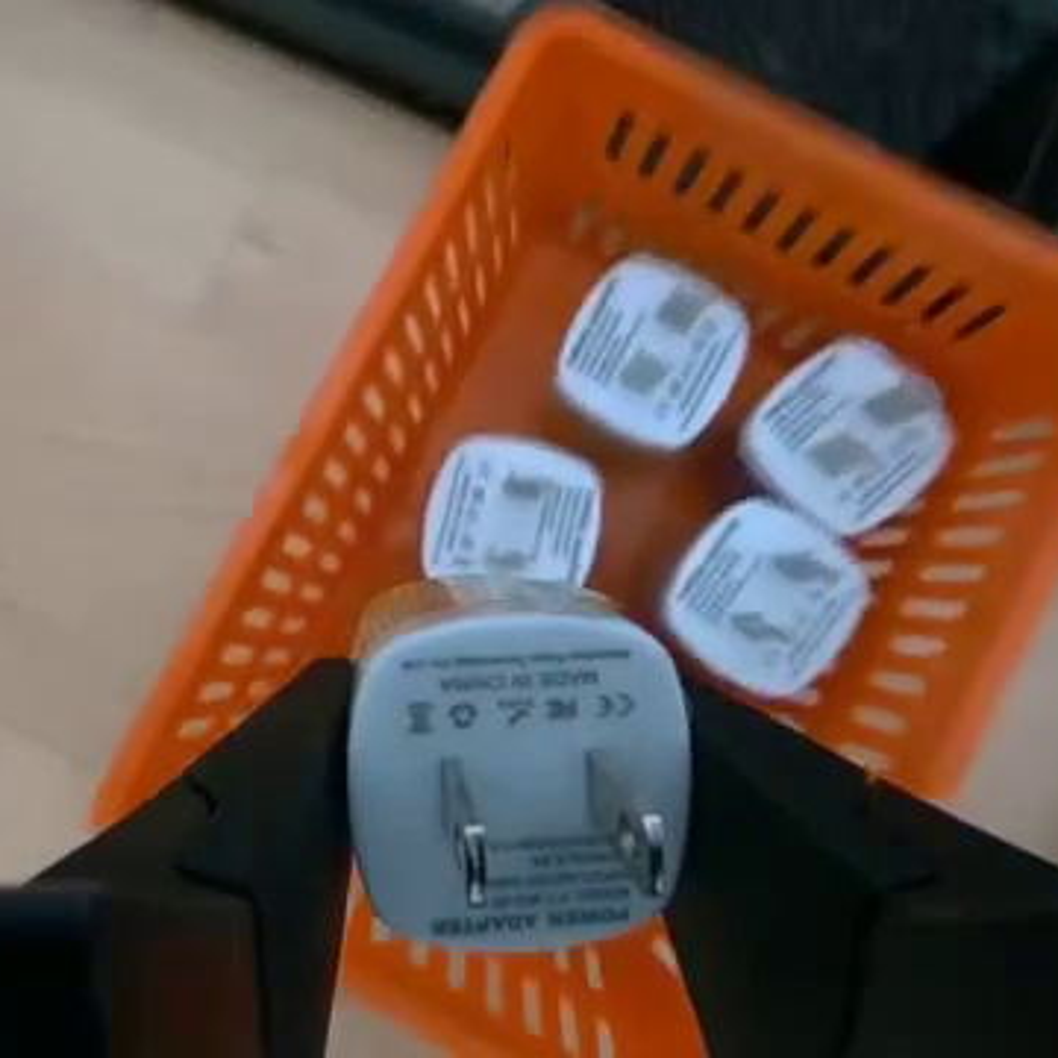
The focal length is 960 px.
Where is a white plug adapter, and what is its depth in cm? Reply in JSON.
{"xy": [518, 706], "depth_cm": 8.2}
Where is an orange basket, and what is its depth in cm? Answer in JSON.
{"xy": [371, 442], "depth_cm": 17.0}
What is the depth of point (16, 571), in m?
0.205
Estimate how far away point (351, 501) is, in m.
0.177
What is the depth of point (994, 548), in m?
0.152
